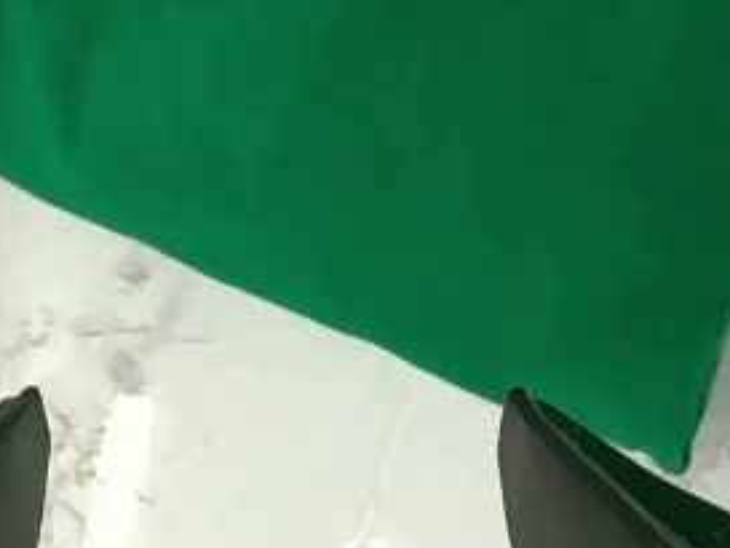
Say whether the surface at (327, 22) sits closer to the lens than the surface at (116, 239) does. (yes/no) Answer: yes
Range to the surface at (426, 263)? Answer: 215 mm
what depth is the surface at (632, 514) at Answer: 100 mm
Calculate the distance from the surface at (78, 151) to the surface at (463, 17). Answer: 104 mm
